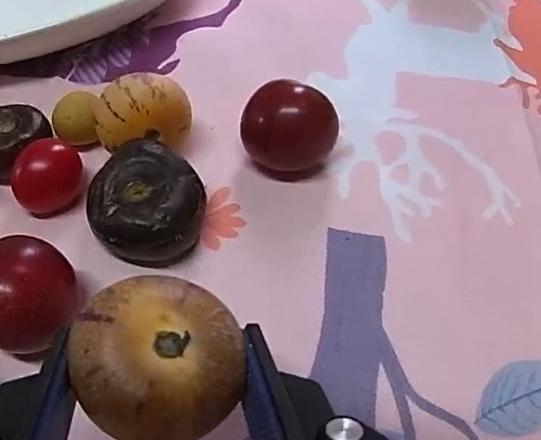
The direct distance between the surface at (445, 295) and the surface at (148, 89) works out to 5.6 inches.
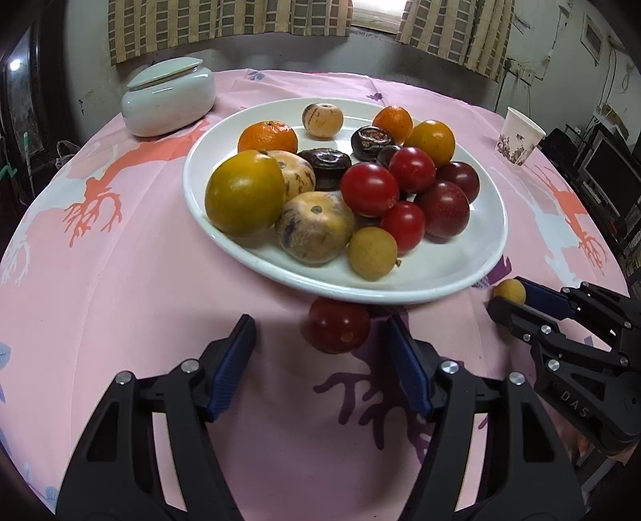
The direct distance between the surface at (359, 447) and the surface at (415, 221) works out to 4.8 inches.
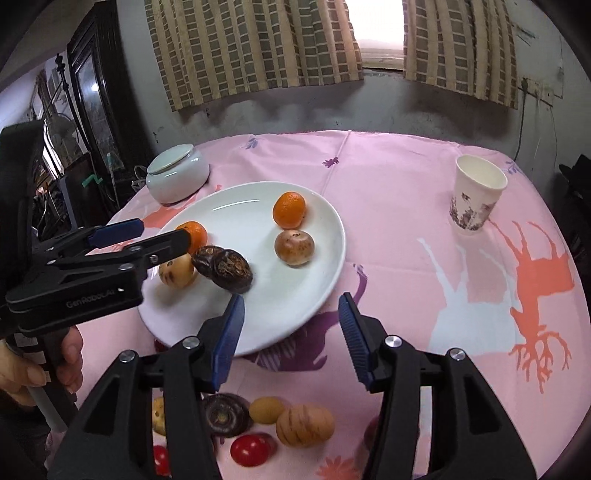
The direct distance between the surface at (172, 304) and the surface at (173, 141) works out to 50.5 inches.
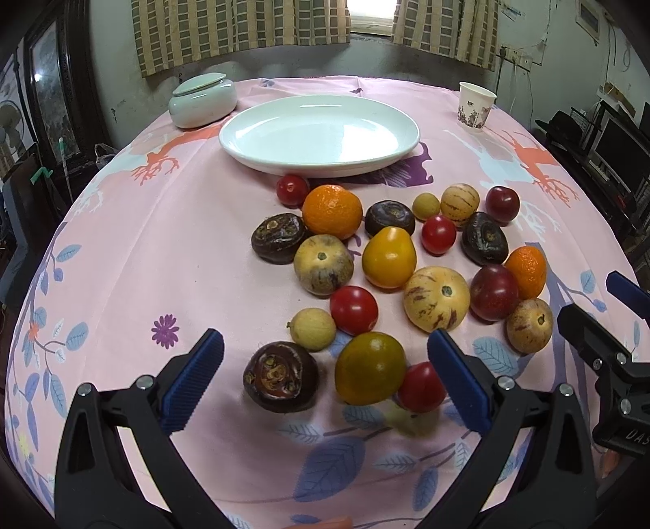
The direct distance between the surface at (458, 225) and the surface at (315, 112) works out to 11.2 inches.
